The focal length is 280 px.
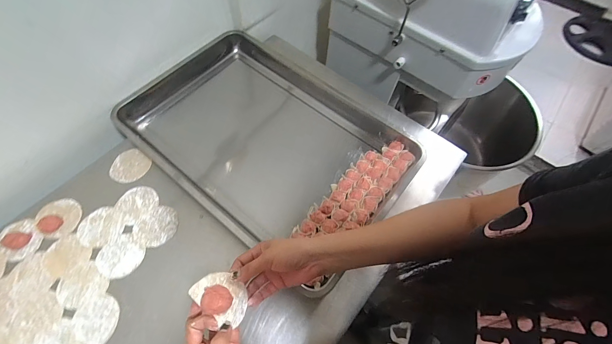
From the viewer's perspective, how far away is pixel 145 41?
612mm

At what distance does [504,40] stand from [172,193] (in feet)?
2.675

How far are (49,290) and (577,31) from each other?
2.610m

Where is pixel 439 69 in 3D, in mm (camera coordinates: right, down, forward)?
(341, -261, 733)

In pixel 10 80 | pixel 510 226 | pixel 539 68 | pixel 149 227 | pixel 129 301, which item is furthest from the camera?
pixel 539 68

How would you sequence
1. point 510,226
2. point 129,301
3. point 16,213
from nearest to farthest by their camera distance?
point 510,226 → point 129,301 → point 16,213

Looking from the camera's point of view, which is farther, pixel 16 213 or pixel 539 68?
pixel 539 68

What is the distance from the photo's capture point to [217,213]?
512 mm

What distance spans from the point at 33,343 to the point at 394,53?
96.7cm

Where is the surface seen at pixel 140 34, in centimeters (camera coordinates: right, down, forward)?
(-35.3, -29.3, 60.1)

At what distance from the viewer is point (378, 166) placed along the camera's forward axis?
58.5 cm

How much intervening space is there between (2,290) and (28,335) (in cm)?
9.6

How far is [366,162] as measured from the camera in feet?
1.928

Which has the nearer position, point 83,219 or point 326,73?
point 83,219

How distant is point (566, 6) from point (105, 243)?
268.2 cm

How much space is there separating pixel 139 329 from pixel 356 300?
1.209 ft

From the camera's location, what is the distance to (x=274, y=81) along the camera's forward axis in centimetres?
72.8

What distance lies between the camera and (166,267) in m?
0.509

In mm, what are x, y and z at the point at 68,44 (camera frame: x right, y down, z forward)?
(-496, -264, 584)

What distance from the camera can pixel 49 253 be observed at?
0.499 m

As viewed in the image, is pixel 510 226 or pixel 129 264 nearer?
pixel 510 226

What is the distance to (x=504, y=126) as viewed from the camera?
40.96 inches

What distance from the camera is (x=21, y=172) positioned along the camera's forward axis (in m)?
0.736
